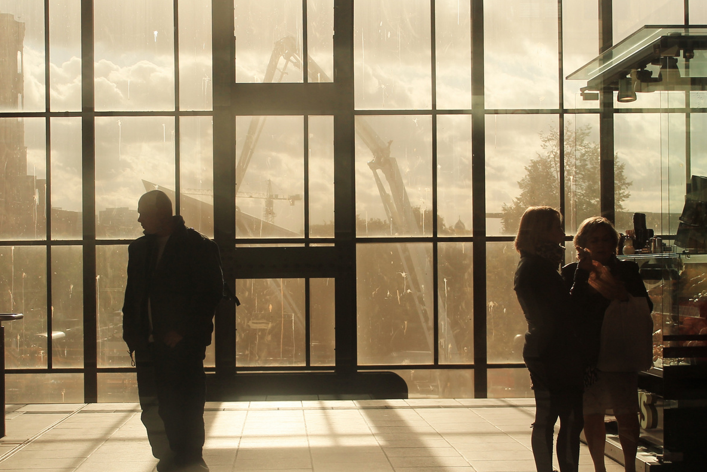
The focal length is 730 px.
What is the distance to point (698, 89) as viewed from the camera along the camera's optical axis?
17.3 ft

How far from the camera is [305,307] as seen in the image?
8.35 metres

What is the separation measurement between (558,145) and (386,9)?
255 cm

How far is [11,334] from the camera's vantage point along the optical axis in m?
8.05

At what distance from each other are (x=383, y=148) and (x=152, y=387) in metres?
4.88

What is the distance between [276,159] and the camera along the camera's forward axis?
846cm

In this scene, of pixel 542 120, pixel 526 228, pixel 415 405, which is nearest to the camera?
pixel 526 228

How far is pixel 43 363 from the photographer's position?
8.02 metres

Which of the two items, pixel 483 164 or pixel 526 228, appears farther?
pixel 483 164

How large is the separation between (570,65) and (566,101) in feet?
1.40

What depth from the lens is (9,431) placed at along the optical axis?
20.1 ft

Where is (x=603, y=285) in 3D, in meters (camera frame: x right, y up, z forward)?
(1.45, -0.29, 4.29)

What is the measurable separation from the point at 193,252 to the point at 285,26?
499 cm

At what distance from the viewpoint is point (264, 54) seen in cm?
853

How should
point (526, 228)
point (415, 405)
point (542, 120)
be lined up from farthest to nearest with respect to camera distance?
point (542, 120)
point (415, 405)
point (526, 228)

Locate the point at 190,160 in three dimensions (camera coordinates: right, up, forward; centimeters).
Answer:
(-188, 88, 835)

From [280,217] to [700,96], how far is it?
181 inches

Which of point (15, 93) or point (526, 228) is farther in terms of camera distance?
point (15, 93)

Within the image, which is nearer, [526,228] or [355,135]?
[526,228]

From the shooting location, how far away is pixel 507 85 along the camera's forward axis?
8.66 m

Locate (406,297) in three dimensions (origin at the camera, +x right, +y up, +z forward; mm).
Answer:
(606, -717, 8445)

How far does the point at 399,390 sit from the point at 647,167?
376cm

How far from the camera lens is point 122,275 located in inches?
325
